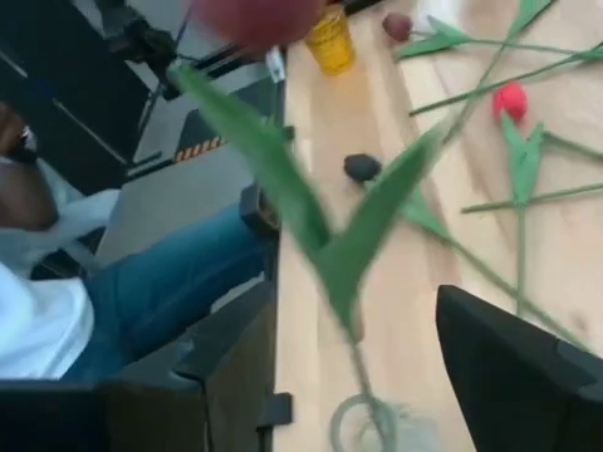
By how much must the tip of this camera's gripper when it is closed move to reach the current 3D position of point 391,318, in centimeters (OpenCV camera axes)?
(6.5, 6.4, 25.4)

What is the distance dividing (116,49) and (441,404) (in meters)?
0.786

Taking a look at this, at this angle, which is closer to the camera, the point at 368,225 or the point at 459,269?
the point at 368,225

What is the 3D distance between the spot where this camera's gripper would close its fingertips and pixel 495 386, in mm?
41

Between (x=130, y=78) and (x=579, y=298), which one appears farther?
(x=130, y=78)

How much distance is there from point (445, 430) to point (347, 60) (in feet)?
1.713

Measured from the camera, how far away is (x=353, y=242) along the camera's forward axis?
110 millimetres

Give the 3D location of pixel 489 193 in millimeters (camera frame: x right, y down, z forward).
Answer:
(183, -31, 387)

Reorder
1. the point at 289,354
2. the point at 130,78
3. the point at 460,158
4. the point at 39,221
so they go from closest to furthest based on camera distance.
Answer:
the point at 289,354, the point at 460,158, the point at 39,221, the point at 130,78

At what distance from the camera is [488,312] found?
84 mm

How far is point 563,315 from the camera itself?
0.976 ft

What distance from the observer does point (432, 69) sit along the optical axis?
1.739ft

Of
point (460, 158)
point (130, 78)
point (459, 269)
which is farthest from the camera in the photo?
point (130, 78)

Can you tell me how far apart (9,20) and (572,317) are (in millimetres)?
2845

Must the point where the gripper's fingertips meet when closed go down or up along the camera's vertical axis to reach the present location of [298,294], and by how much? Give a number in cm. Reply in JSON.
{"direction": "down", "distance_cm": 5.3}

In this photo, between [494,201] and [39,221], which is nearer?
[494,201]

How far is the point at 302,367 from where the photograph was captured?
0.377m

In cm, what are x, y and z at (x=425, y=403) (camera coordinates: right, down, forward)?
(9.6, 13.8, 30.9)

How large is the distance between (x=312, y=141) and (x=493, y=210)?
0.271m

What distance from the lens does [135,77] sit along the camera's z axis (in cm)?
312.0

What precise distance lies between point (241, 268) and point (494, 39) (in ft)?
1.949

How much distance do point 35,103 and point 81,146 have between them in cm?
30.0

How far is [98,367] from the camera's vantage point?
74.8 cm

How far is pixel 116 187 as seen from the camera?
2538mm

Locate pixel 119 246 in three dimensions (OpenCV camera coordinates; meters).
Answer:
(-0.960, 0.111, 2.198)

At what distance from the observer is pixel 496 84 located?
0.459 metres

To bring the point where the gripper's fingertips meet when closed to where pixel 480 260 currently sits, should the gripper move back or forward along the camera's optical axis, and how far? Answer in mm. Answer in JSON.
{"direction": "forward", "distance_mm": 245}
